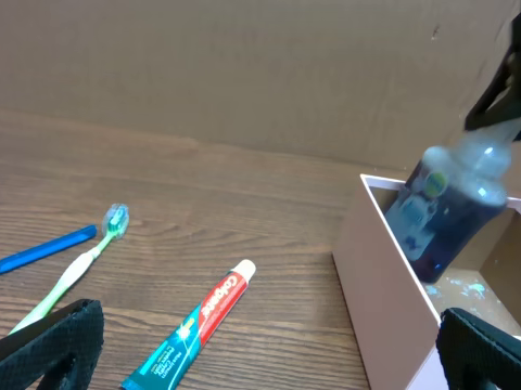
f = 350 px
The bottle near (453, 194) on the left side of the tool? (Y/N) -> N
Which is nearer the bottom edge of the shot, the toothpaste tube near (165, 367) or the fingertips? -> the toothpaste tube near (165, 367)
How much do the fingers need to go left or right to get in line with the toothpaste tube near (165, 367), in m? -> left by 0.071 meters
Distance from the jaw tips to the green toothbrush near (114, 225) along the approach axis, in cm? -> approx. 22.8 centimeters
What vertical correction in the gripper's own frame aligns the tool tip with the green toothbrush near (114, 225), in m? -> down by 0.107 meters
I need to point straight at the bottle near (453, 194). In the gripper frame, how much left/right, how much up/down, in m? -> right by 0.141 meters / down by 0.045 meters
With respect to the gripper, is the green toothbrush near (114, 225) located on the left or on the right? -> left
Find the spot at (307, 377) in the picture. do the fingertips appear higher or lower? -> higher
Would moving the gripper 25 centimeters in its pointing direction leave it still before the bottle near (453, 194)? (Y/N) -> N
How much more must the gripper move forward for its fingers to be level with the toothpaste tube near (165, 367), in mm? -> approx. 93 millimeters
